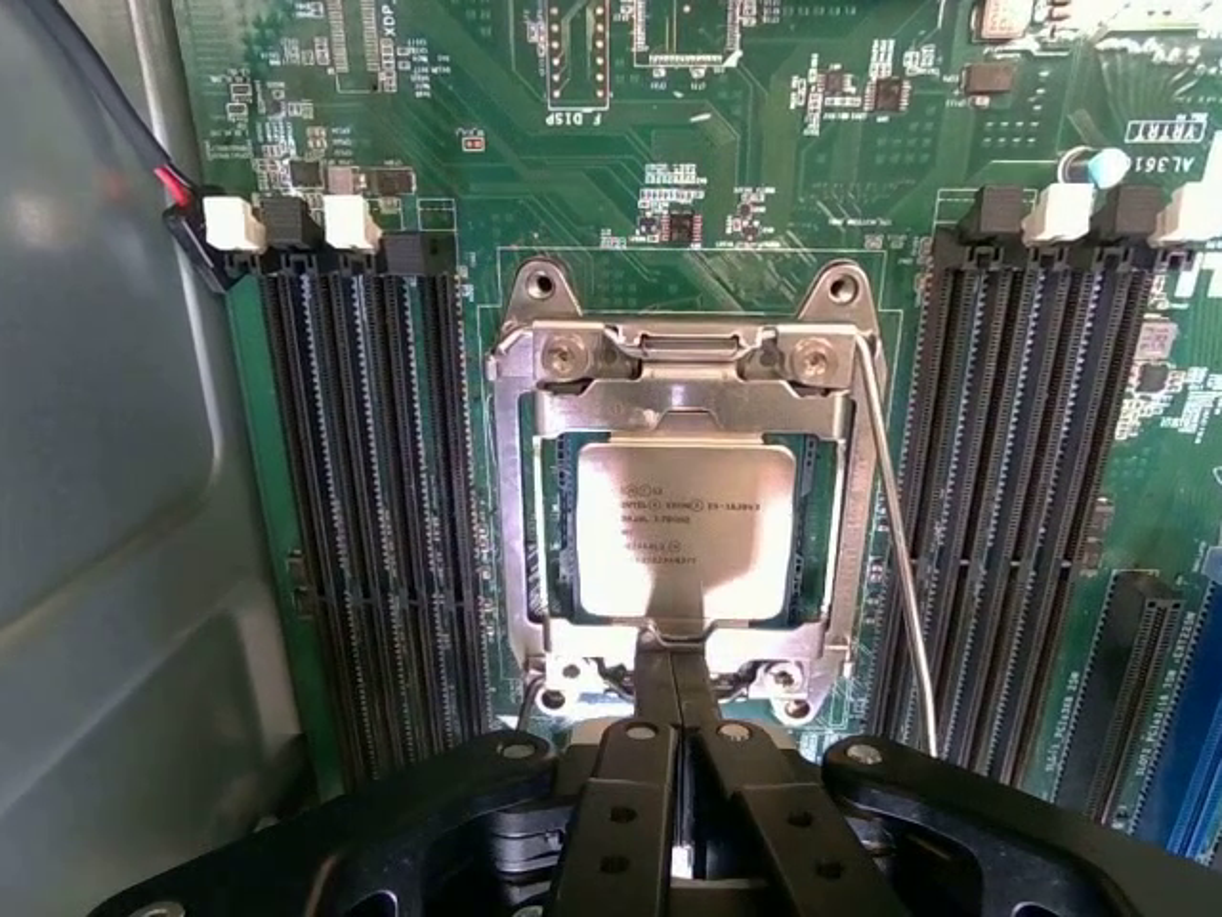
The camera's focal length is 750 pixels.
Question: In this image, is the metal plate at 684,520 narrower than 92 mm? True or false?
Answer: True.

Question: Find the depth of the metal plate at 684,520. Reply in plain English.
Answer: In camera coordinates, the metal plate at 684,520 has a depth of 150 mm.

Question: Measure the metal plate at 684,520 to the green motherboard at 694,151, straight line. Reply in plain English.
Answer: The distance of the metal plate at 684,520 from the green motherboard at 694,151 is about 69 mm.

